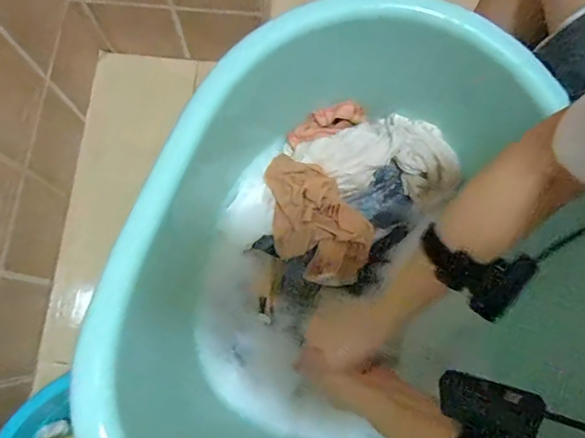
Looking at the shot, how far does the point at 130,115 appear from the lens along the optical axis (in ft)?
2.701

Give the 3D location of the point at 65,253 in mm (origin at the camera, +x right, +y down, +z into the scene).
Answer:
(-407, 62, 744)

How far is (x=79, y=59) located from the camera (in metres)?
0.797

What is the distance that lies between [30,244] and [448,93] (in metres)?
0.632

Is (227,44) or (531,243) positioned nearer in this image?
(531,243)

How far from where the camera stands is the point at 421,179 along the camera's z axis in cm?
58.3

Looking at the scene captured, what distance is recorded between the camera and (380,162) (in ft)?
1.768

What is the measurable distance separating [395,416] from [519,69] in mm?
367

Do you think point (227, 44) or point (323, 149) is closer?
point (323, 149)

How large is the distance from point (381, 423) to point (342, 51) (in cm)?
40.4

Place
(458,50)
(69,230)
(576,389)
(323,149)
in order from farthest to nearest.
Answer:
(69,230)
(323,149)
(458,50)
(576,389)

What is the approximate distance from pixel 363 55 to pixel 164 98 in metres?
0.484

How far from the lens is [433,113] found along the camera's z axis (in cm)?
54.0

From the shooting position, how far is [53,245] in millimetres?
714

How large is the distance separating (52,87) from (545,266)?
0.700 meters

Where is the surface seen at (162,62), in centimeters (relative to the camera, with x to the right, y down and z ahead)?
(-25.1, -30.3, 80.5)

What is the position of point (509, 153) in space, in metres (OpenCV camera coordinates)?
(0.170, -0.051, 0.336)

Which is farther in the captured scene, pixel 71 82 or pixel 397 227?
pixel 71 82

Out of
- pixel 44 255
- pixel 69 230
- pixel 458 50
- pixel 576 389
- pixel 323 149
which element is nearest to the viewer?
pixel 576 389

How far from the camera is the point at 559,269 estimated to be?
1.299 feet

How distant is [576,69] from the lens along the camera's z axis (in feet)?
1.359

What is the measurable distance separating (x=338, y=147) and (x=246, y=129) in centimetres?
13.6

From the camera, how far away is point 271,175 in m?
0.548
